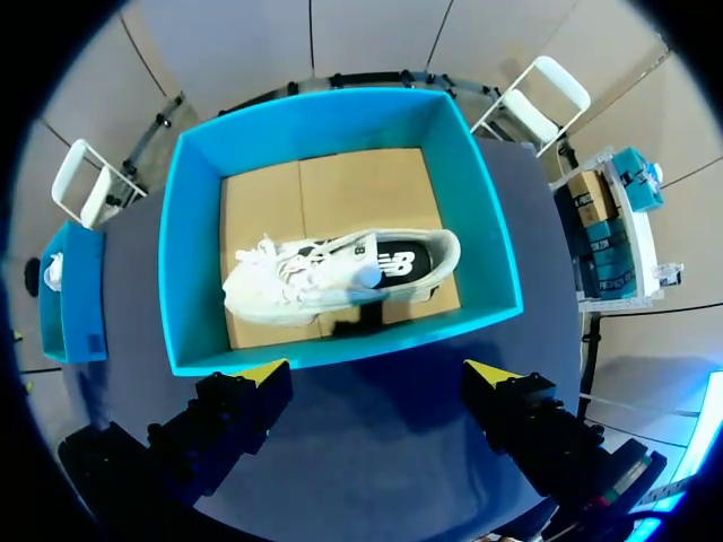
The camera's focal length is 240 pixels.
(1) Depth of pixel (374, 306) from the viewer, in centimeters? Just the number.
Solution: 33.3
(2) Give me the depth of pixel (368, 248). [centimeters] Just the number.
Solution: 21.9
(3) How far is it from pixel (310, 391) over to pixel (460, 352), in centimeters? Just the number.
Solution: 23.4
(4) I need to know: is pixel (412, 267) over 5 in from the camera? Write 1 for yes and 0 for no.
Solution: 1
